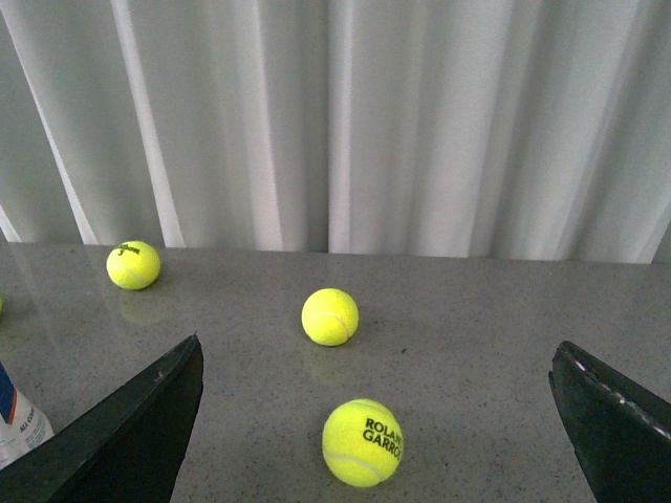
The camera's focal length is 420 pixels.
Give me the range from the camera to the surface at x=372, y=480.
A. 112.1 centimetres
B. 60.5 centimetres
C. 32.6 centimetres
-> C
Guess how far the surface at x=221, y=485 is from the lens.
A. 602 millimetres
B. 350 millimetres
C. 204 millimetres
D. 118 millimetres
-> B
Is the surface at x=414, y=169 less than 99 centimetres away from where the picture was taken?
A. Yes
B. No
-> A
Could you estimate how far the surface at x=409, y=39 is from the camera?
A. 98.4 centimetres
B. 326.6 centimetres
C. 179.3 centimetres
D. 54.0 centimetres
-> D
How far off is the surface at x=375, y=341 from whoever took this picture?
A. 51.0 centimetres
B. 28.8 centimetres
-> A
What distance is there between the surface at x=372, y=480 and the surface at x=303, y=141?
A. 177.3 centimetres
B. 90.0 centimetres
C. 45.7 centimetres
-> C
